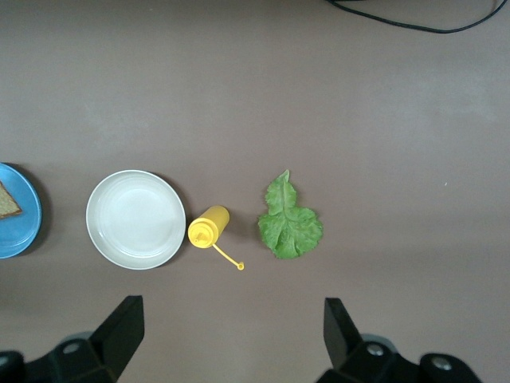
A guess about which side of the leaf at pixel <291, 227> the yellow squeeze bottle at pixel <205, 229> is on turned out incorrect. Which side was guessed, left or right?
right
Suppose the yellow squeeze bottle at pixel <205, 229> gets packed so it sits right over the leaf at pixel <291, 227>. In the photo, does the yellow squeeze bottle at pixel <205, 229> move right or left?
right
